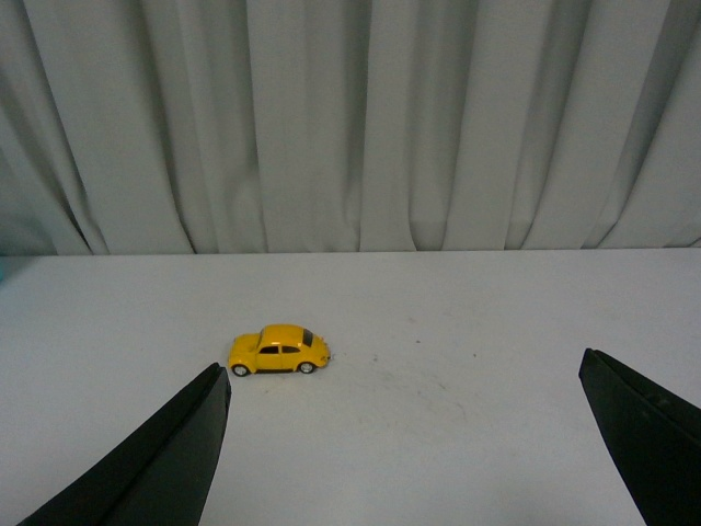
physical length of the toy at [283, 347] (m): 0.098
the toy at [283, 347] est. width (m): 0.048
sensor-to-toy at [283, 347] distance (m): 0.432
